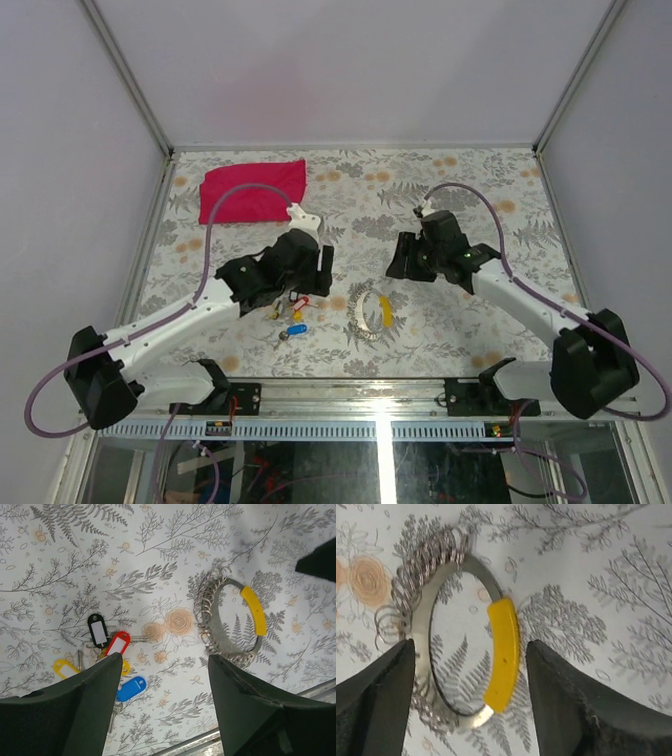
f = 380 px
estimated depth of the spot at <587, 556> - 21.5 cm
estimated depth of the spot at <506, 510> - 22.3 cm
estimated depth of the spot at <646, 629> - 21.7 cm
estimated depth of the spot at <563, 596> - 22.8 cm
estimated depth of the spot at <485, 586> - 24.3 cm
